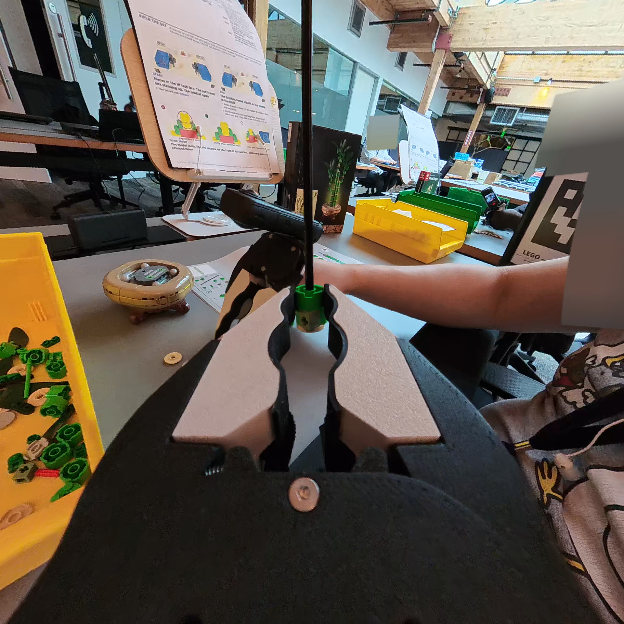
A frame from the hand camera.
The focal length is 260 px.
Question: Depth reading at point <614, 44> (inches)? Just the number.
Answer: 154.8

Question: Tell me how far into the scene point <246, 192> sits, measured from the camera. In inches, please. Just the number.
Answer: 9.5

Question: Which one is more distant from the lens: point <526, 436> or point <114, 3>?
Answer: point <114, 3>

Question: I want to know how far point <419, 136> is from the camera. In inches, please. Just the number.
Answer: 60.2

